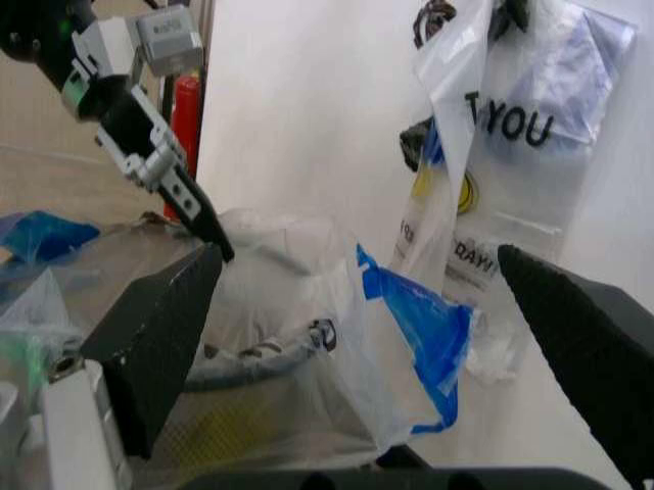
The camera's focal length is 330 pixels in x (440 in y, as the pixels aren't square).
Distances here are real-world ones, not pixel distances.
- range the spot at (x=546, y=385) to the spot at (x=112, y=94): 0.495 meters
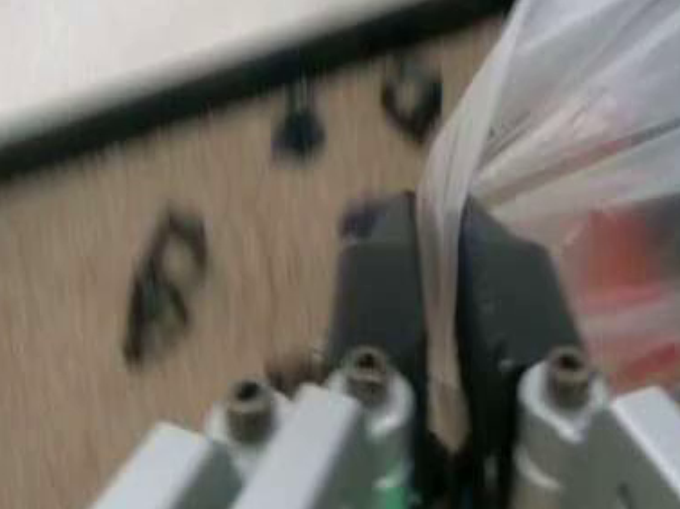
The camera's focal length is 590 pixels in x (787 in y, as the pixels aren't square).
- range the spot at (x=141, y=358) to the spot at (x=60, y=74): 0.185 meters
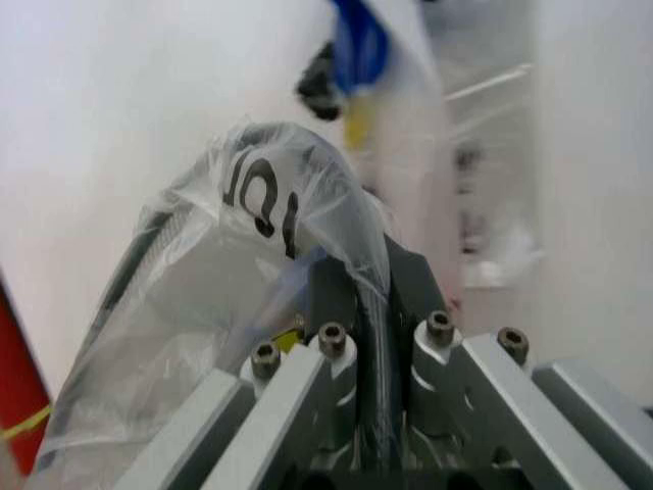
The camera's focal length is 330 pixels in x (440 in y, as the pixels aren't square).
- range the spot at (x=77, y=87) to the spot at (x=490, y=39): 0.551 meters
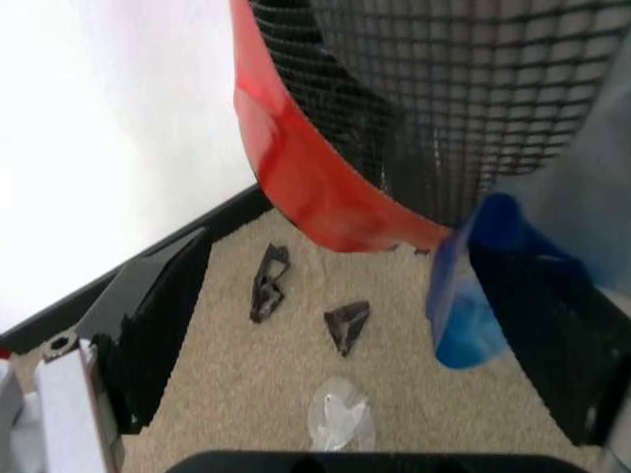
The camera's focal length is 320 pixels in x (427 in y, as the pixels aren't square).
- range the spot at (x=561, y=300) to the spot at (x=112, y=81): 0.486 meters
